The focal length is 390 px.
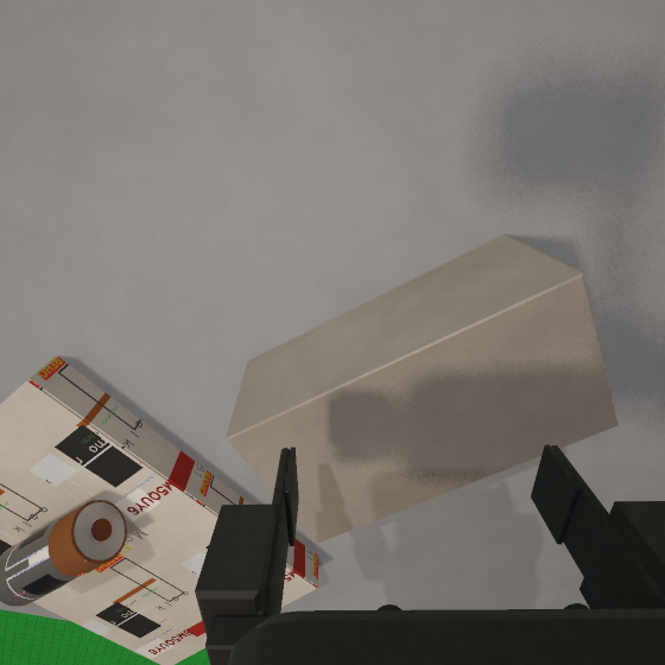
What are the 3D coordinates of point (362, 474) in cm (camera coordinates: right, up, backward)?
(1.3, -6.2, -17.0)

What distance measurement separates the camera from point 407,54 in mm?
156

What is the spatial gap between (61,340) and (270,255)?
0.392 feet

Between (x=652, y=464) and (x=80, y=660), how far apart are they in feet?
8.716

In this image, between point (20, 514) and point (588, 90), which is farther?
point (20, 514)

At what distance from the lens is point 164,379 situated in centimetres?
21.7

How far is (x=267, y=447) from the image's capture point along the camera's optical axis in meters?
0.161

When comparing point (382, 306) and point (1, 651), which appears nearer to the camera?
point (382, 306)

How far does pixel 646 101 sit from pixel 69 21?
235 mm

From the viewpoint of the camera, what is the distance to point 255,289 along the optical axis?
0.197 metres

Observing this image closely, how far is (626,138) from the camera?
0.570 ft

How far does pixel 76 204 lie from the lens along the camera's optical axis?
17.5 cm

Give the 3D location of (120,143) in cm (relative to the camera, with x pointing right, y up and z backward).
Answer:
(-9.0, 8.0, -16.5)

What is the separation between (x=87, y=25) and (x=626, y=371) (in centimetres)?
31.0

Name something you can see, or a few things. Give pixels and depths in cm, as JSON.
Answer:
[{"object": "box", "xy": [428, 387], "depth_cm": 15.1}, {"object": "book", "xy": [154, 496], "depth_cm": 22.4}, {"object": "battery", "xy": [62, 552], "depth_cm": 19.6}]

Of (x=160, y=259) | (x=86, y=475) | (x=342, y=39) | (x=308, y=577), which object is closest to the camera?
(x=342, y=39)

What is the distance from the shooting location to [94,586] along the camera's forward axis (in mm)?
257

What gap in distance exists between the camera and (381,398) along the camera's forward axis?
0.500 feet
